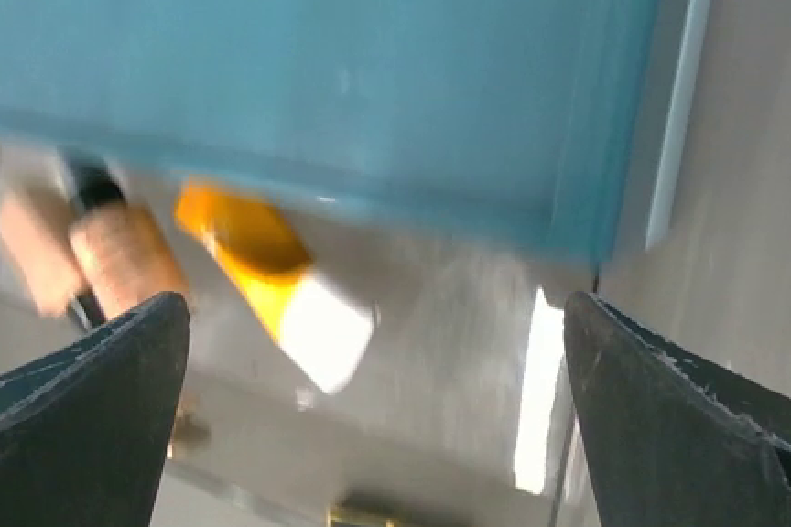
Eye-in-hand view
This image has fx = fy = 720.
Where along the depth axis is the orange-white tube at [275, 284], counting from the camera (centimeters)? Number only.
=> 26.1
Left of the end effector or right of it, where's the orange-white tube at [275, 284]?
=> left
